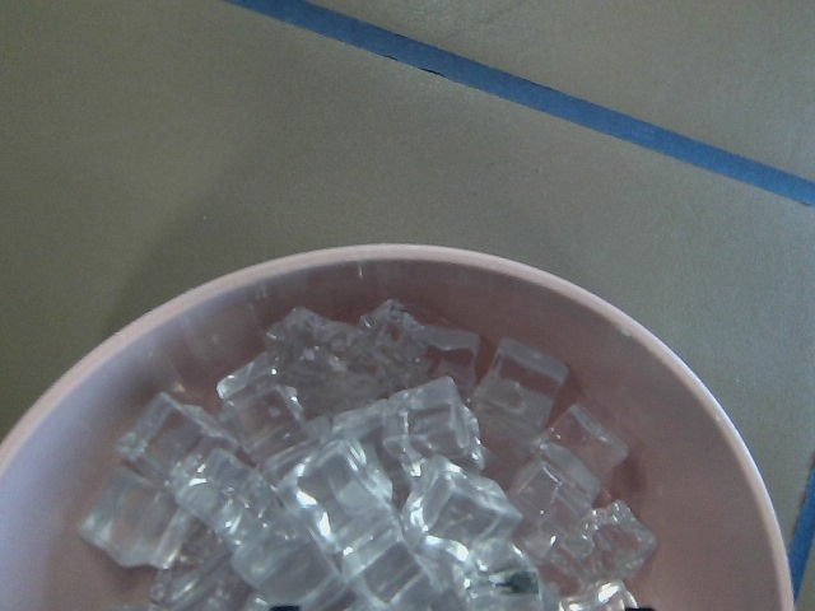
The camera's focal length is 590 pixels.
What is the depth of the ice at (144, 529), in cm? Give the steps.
Physical size ≈ 2.8 cm
Edge pixels: (98, 499), (177, 551)
Apparent size = sqrt((177 - 98)^2 + (551 - 499)^2) = 95 px
Depth = focal length * physical size / apparent size = 590 * 2.8 / 95 = 17.4 cm
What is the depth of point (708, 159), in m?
0.248
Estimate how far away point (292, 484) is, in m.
0.164
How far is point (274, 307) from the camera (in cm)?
15.9
